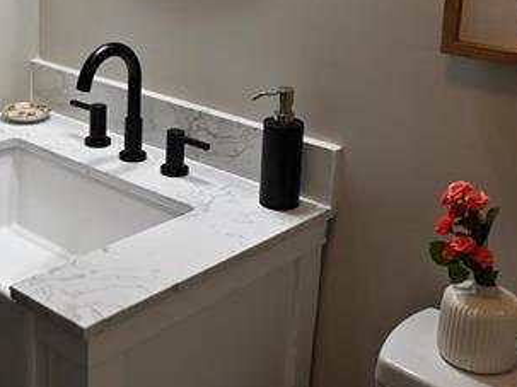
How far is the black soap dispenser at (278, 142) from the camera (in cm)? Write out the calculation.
Edge pixels: (277, 88), (284, 212)
Real size ≈ 20.9 cm
Size in the image = √((284 - 277)² + (212 - 88)²) = 124 px
Focal length ≈ 860 px
Depth = focal length × real size / size in the image = 860 × 20.9 / 124 = 145.0 cm
